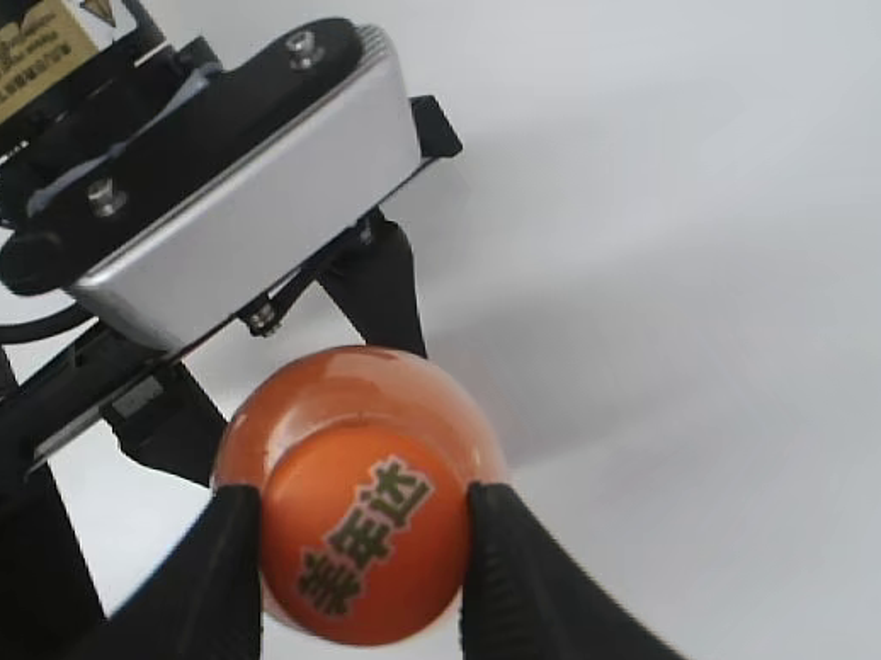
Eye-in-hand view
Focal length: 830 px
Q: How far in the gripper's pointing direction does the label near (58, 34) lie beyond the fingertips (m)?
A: 0.107
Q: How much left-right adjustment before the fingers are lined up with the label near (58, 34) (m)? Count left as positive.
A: 0.067
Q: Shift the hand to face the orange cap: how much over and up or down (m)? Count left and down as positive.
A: (0.001, -0.019)
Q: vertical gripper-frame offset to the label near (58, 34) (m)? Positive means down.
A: -0.065
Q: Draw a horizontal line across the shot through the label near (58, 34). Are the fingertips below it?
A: yes
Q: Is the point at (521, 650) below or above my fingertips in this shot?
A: below
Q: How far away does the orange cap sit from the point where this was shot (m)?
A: 0.111
